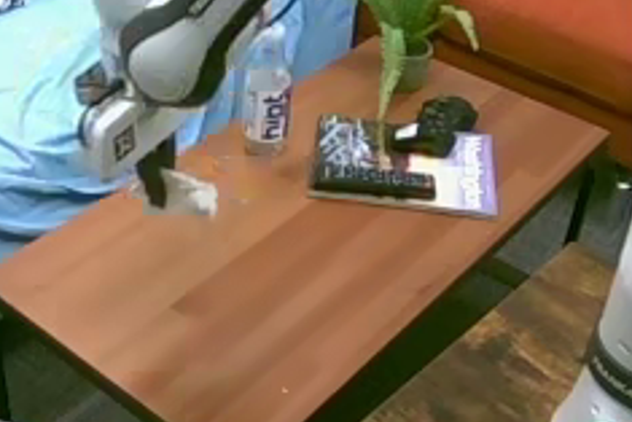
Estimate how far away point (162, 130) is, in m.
1.138
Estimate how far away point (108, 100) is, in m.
1.070
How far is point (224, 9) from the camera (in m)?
0.888
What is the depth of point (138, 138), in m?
1.107
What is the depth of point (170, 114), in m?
1.141
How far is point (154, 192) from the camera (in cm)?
119.2
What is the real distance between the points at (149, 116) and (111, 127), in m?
0.064
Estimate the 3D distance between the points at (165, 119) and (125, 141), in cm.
6.6
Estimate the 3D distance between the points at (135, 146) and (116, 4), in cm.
16.5
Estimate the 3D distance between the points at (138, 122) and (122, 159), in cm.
4.2
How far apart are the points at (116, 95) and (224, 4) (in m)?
0.227
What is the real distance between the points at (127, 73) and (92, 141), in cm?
7.5
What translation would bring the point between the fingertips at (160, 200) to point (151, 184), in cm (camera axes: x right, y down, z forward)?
-0.8, -1.9, -3.2
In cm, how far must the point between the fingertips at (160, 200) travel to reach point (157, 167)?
6.0
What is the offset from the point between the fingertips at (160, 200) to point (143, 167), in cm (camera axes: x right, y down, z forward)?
-1.6, -3.7, -4.6
